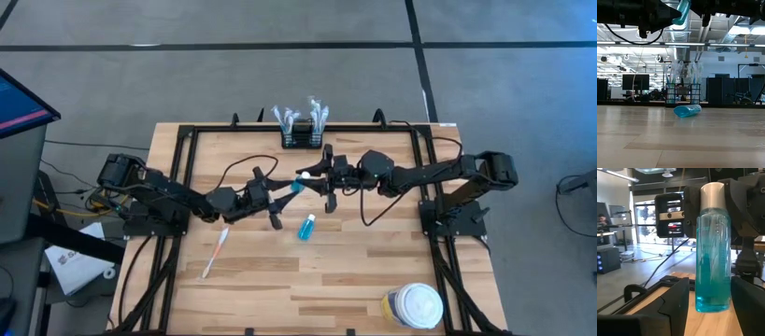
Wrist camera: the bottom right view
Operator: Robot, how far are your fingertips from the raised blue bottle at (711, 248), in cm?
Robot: 2.5 centimeters.
